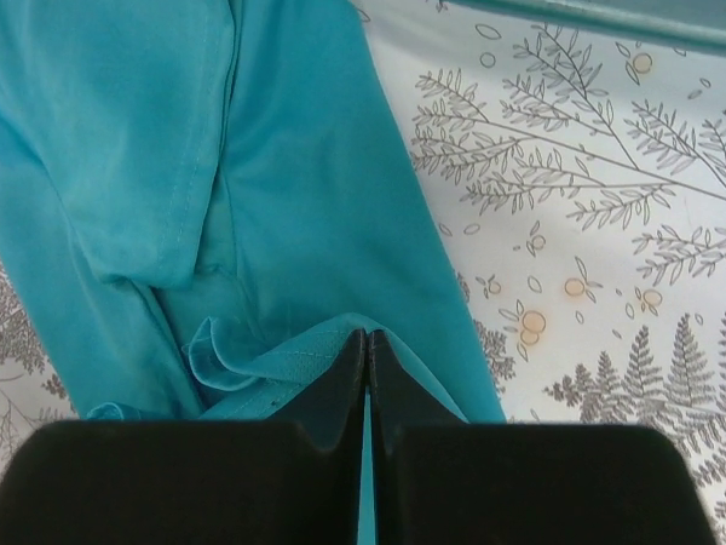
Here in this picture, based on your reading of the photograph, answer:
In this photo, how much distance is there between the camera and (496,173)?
0.691 ft

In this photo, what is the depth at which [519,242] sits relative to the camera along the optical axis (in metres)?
0.215

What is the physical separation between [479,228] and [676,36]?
0.107 meters

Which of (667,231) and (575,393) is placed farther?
(575,393)

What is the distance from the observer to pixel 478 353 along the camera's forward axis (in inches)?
8.80

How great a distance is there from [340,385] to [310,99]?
6.04 inches

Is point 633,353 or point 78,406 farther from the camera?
point 78,406

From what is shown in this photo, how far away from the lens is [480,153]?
210mm

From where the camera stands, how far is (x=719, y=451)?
0.215 metres

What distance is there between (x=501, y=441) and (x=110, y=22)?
235mm

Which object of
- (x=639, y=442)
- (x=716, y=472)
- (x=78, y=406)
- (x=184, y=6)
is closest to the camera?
(x=639, y=442)

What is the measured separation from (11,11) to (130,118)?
0.072m

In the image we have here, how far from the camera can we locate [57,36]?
0.674 ft

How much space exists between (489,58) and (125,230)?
0.592 ft

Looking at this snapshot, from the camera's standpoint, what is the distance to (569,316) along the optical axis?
0.217 m

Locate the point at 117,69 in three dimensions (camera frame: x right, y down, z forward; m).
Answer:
(-0.105, -0.087, 0.205)

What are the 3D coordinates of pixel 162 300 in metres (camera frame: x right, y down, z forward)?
(-0.102, 0.015, 0.244)

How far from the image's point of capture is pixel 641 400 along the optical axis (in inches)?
8.57

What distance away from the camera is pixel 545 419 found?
228mm

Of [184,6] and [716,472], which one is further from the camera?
[716,472]

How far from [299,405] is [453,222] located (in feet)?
0.492

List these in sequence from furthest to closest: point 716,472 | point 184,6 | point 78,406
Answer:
point 78,406 > point 716,472 > point 184,6

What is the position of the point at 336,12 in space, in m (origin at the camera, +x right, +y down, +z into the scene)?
(-0.011, -0.111, 0.204)
